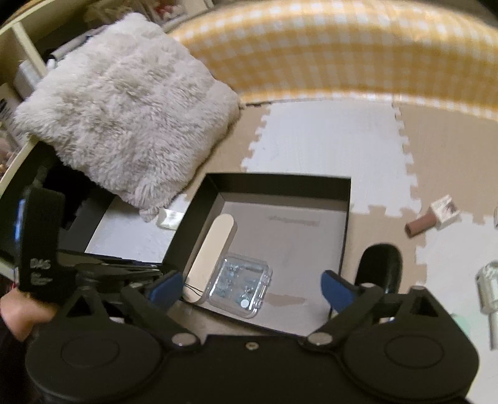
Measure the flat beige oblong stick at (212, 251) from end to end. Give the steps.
Actual size ≈ 13.4 cm
Edges: (188, 301), (230, 214)
Size in the image = √((230 − 188)² + (301 − 214)²) = 97 px
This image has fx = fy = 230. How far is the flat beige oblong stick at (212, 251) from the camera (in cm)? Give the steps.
Distance from the camera = focal length × actual size ÷ size in the image = 230 × 13.4 ÷ 97 = 31.8 cm
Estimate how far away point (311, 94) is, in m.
0.466
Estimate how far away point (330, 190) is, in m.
0.268
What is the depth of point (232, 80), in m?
0.485
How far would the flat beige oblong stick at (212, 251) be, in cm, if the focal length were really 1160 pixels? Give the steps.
Distance from the camera = focal length × actual size ÷ size in the image = 1160 × 13.4 ÷ 97 = 160.2 cm
